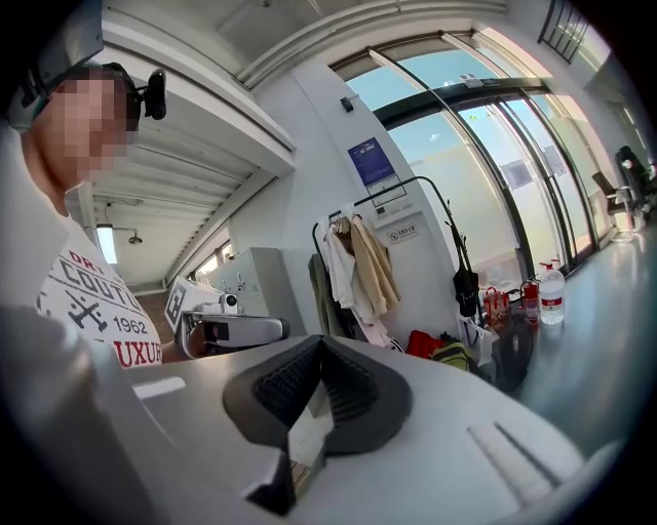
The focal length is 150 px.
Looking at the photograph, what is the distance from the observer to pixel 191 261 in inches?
112.99

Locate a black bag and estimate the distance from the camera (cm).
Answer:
(467,287), 76.4 cm

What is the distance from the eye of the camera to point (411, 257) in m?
1.25

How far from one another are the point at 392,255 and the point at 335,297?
2.219ft

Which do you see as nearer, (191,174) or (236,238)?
(191,174)

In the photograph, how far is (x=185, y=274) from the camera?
3.30 m

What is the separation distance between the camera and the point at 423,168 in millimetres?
1434

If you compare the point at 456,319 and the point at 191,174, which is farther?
the point at 191,174

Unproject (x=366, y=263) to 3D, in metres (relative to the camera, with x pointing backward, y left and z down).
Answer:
(-0.922, -0.243, 0.017)

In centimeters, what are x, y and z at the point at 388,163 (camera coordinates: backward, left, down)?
(-124.1, -56.8, -89.4)

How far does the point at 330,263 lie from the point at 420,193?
99.0 centimetres

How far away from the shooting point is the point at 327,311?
1.19m

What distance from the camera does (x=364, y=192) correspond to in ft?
4.43

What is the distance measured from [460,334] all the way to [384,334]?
71.9cm

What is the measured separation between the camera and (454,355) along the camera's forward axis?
72.0 cm

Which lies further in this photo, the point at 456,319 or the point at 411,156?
the point at 411,156

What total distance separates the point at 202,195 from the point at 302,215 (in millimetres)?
1547

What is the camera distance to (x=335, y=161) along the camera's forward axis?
4.785ft
